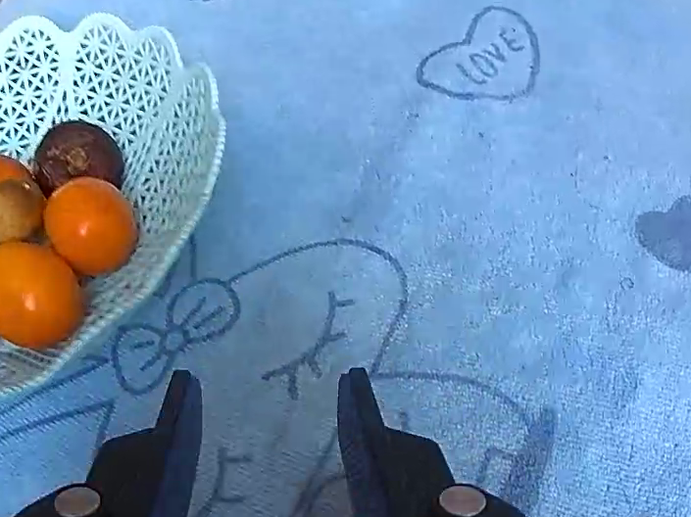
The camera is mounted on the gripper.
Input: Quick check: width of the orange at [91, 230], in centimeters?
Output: My estimate is 3.3 centimetres.
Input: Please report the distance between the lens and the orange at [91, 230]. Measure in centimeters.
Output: Estimated at 21.5 centimetres.
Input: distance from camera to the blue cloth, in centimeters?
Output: Roughly 24.6 centimetres from the viewpoint.
